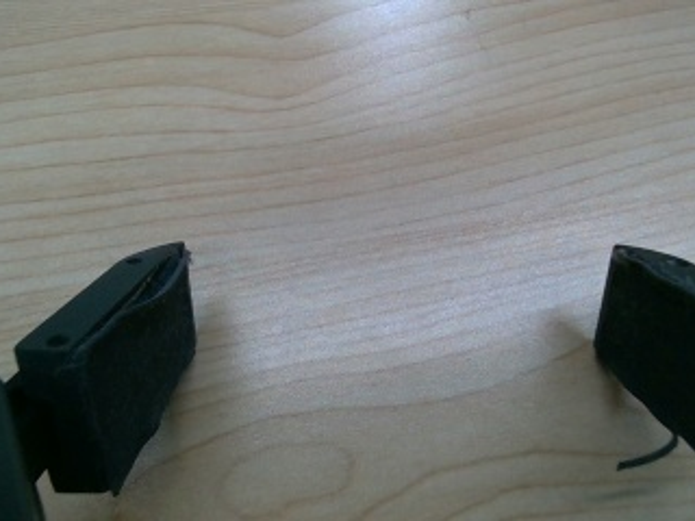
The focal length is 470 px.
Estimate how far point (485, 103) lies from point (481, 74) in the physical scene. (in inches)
0.4 inches
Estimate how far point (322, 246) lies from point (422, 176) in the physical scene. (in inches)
1.2 inches
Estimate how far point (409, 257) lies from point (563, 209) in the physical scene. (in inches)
1.6 inches
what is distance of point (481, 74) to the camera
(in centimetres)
13.3 centimetres
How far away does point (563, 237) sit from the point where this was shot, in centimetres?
11.0 centimetres
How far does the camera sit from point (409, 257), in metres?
0.108 metres
